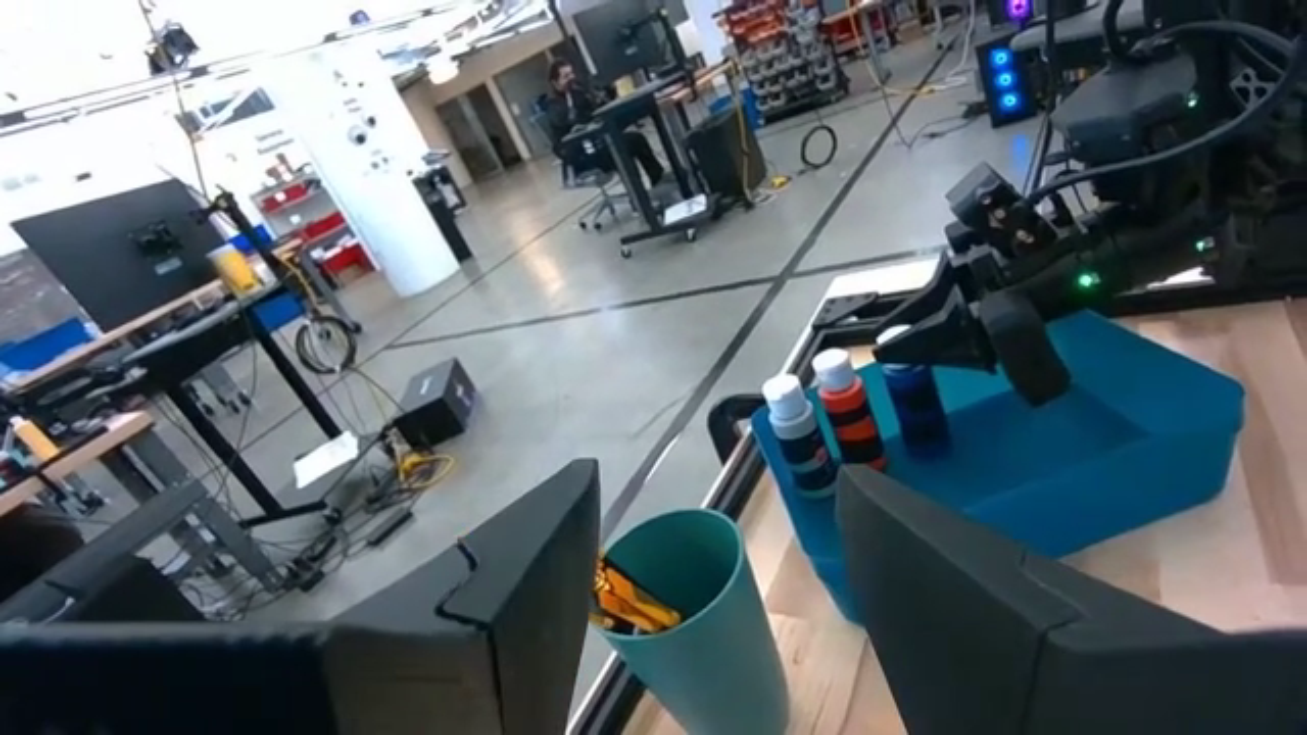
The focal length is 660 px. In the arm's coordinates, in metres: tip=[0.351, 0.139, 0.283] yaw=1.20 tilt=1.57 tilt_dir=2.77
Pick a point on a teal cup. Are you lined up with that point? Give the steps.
Teal cup: pixel (705, 664)
Going straight down, the gripper lands: below the picture
Error right in the picture: about -0.055 m
Error up in the picture: about 0.146 m
Picture right, in the arm's axes = (cos(yaw), sin(yaw)) = (cos(1.20), sin(1.20)) = (0.362, 0.932)
Picture up, in the arm's axes = (-sin(yaw), cos(yaw)) = (-0.932, 0.362)
Move = error right * picture right + error up * picture up = -0.055 * (0.362, 0.932) + 0.146 * (-0.932, 0.362) = (-0.156, 0.002) m
Target = tip + move = (0.351, 0.139) + (-0.156, 0.002) = (0.195, 0.141) m
Distance to move = sqrt((-0.156)^2 + 0.002^2) = 0.156 m
Lined up (within 0.02 m)? 0.156 >= 0.02, so no
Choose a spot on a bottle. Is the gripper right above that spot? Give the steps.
Bottle: pixel (805, 452)
Going straight down, the gripper lands: below the picture
Error right in the picture: about 0.030 m
Error up in the picture: about 0.343 m
Picture right, in the arm's axes = (cos(yaw), sin(yaw)) = (cos(1.20), sin(1.20)) = (0.362, 0.932)
Picture up, in the arm's axes = (-sin(yaw), cos(yaw)) = (-0.932, 0.362)
Move = error right * picture right + error up * picture up = 0.030 * (0.362, 0.932) + 0.343 * (-0.932, 0.362) = (-0.309, 0.152) m
Target = tip + move = (0.351, 0.139) + (-0.309, 0.152) = (0.042, 0.291) m
Distance to move = sqrt((-0.309)^2 + 0.152^2) = 0.344 m
Lined up (within 0.02 m)? 0.344 >= 0.02, so no
